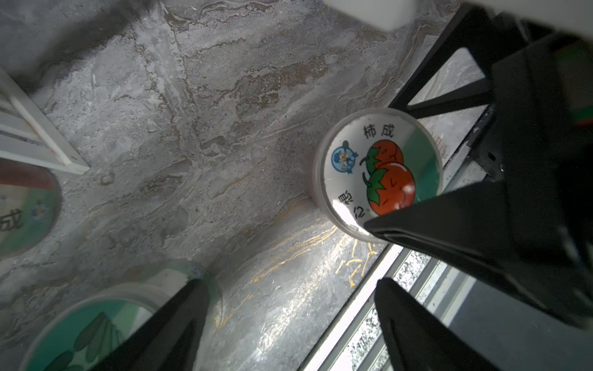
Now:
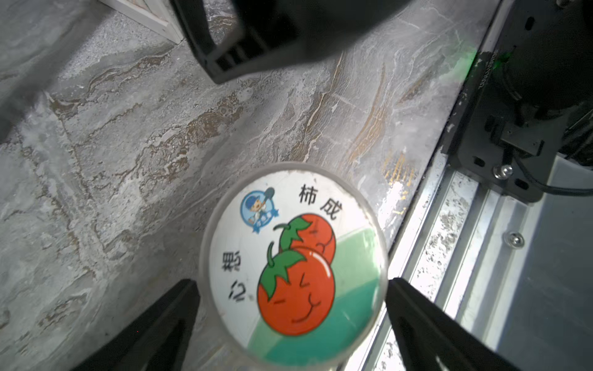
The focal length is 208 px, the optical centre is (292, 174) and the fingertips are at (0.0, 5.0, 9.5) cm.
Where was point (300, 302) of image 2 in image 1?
[397, 194]
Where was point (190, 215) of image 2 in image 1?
[275, 139]
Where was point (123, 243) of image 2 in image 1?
[217, 145]
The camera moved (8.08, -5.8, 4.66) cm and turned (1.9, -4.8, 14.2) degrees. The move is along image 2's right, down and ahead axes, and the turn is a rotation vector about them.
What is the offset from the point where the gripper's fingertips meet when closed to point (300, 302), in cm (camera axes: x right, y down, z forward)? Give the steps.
In image 1: (397, 194)
Lens distortion: small
Corrected for the turn = (397, 194) rotated by (-1.9, 4.8, -14.2) degrees = (423, 172)
Disparity in y = 172 - 302 = -130 px
Pixels from centre = 172 - 174 = -2 px
Depth = (focal length * move down - pixels from centre * move ahead) / disparity = (208 * (-5.8) - (-2) * 4.66) / (-130) = (-1206.4 - (-9.32)) / (-130) = -1197.08 / (-130) = 9.2 cm
Right of the camera ~ 0.4 cm
Down from the camera ~ 5.3 cm
From the fingertips = (right, down, depth) - fingertips = (0.4, 5.3, 9.2) - (0.0, 5.0, 9.5) = (0.4, 0.3, -0.3) cm
Between the fingers? yes
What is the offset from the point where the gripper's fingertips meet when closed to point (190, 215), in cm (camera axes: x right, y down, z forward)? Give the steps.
In image 1: (275, 139)
Lens distortion: small
Corrected for the turn = (275, 139) rotated by (-1.9, 4.8, -14.2) degrees = (285, 149)
Disparity in x = 285 - 190 = 95 px
Pixels from centre = 285 - 292 = -7 px
Depth = (focal length * move right - pixels from centre * move ahead) / disparity = (208 * 8.08 - (-7) * 4.66) / 95 = (1680.64 - (-32.62)) / 95 = 1713.26 / 95 = 18.0 cm
Right of the camera ~ -8.8 cm
Down from the camera ~ 3.4 cm
From the fingertips = (right, down, depth) - fingertips = (-8.8, 3.4, 18.0) - (0.0, 5.0, 9.5) = (-8.8, -1.6, 8.5) cm
Between the fingers? no
